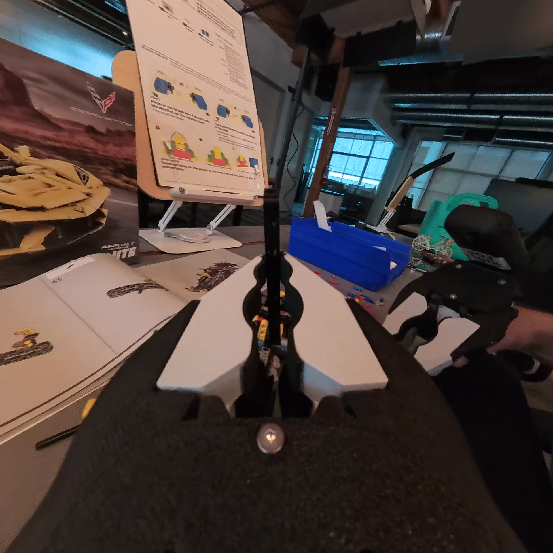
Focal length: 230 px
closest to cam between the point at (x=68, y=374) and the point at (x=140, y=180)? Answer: I'd say the point at (x=68, y=374).
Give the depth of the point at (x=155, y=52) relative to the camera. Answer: 40.9 centimetres.
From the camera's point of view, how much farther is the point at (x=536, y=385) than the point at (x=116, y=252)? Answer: Estimated 66.5 centimetres.
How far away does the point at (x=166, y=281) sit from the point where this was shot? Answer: I'd say 37.9 centimetres.
